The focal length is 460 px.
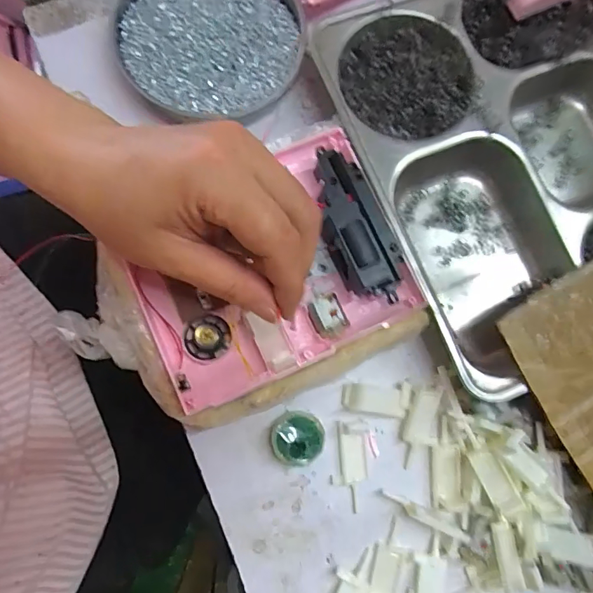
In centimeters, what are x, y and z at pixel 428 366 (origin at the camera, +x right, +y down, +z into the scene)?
(9.2, 4.9, 31.6)

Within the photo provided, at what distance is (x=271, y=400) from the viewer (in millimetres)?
269

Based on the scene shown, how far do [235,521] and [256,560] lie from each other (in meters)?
0.027

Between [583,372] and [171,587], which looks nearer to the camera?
[583,372]

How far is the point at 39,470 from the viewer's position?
0.307m

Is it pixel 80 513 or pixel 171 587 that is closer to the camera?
pixel 80 513

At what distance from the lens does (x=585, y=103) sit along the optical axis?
0.348 meters

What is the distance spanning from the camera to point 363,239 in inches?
10.39

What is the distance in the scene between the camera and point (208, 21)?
0.341 meters

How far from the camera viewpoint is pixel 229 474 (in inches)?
11.78

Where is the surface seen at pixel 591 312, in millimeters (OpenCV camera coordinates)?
(185, 10, 285)

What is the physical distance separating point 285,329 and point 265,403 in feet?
0.160

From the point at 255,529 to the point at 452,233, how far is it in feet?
0.806

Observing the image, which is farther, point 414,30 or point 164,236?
point 414,30

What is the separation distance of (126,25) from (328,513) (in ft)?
1.206

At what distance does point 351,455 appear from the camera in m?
0.301

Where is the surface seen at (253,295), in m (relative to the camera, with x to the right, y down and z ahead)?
(-0.020, 0.000, 0.211)

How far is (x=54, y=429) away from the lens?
0.311 m

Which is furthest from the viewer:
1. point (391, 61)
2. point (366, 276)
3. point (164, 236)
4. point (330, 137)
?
point (391, 61)

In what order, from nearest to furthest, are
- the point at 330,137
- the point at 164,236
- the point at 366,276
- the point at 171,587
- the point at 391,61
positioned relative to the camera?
the point at 164,236 < the point at 366,276 < the point at 330,137 < the point at 391,61 < the point at 171,587

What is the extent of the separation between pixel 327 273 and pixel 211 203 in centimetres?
12.0

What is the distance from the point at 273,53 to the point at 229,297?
220mm

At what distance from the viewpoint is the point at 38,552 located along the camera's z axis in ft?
0.973
